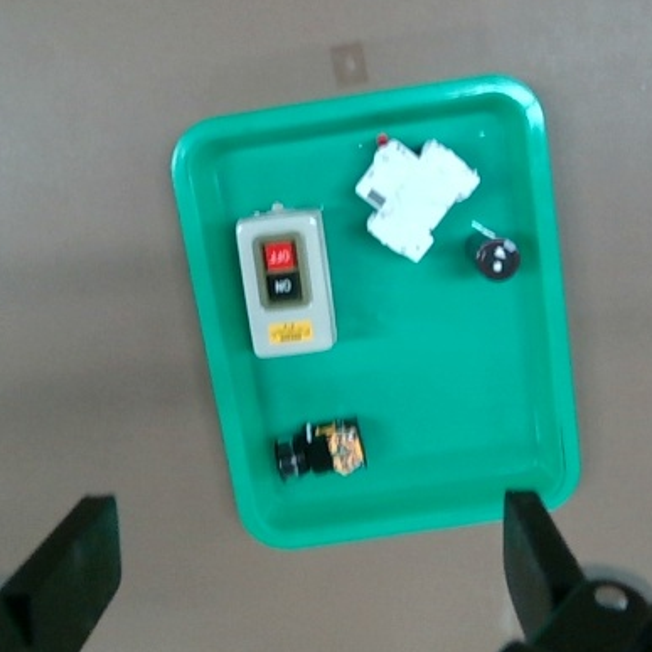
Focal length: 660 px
the green tray at (519, 354) approach depth from the gripper tips = 33.8 centimeters
the green tray at (519, 354) side relative to gripper (left/right) = right
